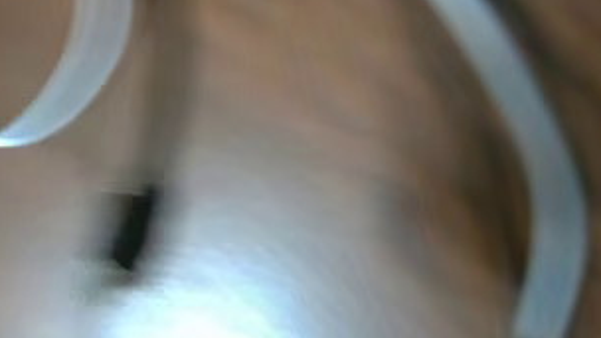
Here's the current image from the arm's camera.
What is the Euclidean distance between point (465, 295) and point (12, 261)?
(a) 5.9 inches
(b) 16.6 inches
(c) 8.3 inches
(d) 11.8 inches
a
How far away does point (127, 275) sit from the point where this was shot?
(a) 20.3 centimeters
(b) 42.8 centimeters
a
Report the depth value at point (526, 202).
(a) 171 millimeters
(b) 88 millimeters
a
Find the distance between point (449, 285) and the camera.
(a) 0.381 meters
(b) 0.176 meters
b
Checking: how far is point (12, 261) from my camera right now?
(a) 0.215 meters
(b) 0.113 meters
a
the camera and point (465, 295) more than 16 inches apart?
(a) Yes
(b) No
b
